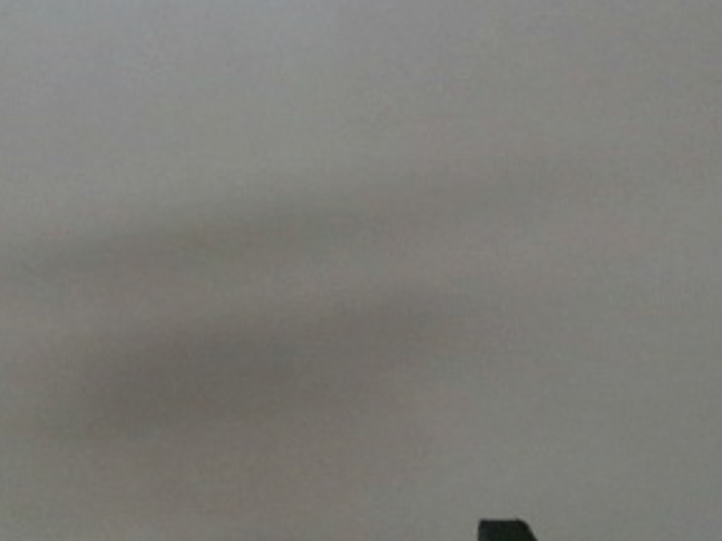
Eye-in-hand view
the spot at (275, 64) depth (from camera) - 22.7 in
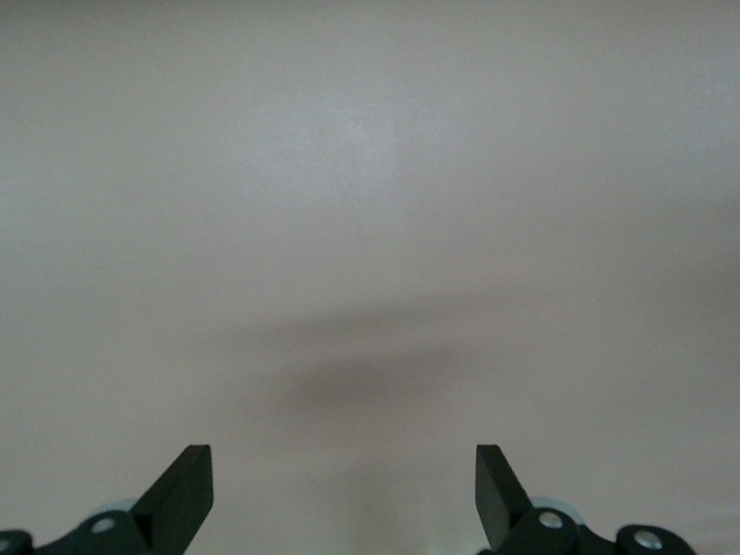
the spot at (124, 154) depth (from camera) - 22.3 in
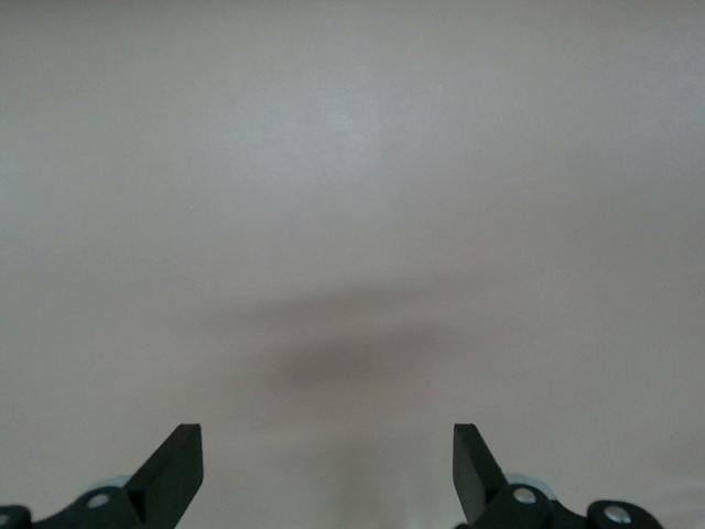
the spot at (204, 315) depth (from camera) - 23.8 in
